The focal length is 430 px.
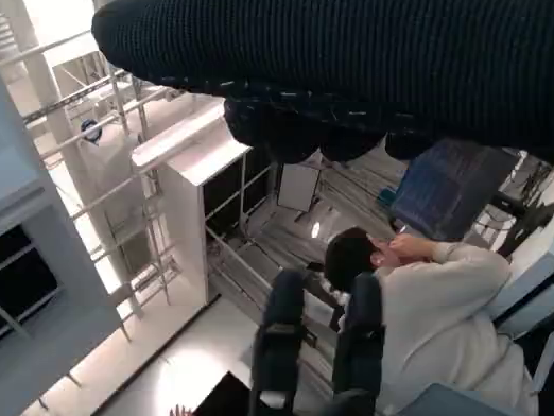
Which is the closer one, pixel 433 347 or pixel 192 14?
pixel 192 14

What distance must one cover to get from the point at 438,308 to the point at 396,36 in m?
1.012

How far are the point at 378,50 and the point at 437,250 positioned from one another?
1.075 meters

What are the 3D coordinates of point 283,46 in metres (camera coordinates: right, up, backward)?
(0.001, 0.026, -0.067)

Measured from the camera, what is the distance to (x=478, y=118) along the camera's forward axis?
2.34 inches

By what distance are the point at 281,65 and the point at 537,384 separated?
1216 mm

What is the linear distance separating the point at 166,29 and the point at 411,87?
1.73 inches

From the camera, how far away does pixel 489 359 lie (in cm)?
98.9

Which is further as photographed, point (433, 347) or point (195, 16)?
point (433, 347)

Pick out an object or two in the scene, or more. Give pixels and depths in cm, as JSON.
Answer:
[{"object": "seated person", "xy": [433, 311], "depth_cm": 97.2}]

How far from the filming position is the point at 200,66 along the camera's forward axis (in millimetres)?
76

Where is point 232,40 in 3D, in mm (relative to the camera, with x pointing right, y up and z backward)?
(-7, 28, -71)

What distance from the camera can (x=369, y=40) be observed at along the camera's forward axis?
62mm

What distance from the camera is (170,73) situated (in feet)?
0.261

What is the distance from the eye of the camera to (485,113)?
0.058 m

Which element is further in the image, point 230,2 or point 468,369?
point 468,369

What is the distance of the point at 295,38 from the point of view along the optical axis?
0.066 m

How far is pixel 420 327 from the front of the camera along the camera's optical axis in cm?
97.4
